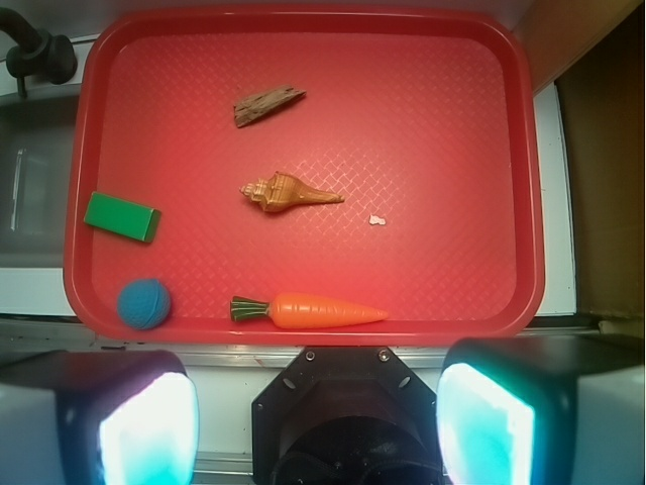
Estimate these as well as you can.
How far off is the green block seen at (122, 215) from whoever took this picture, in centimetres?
around 28 centimetres

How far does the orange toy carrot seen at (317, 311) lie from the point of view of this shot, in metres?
around 0.26 metres

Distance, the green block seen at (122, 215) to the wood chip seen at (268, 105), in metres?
around 0.16 metres

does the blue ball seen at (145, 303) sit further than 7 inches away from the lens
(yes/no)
yes

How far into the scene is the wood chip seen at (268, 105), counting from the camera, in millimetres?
around 288 millimetres

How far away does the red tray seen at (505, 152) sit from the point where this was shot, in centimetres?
around 30 centimetres

